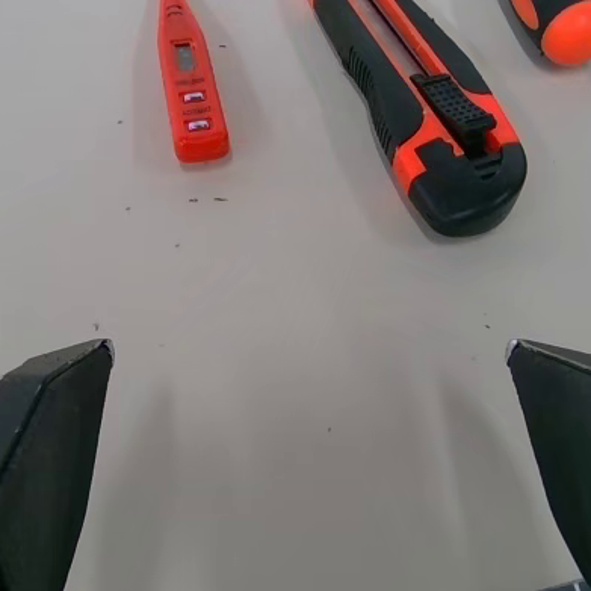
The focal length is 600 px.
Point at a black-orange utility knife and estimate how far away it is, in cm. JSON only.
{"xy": [448, 136], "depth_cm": 17.6}
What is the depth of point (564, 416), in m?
0.085
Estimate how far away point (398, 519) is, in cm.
14.0
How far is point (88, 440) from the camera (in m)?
0.090
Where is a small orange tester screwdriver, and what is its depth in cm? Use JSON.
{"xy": [195, 111], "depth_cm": 19.0}
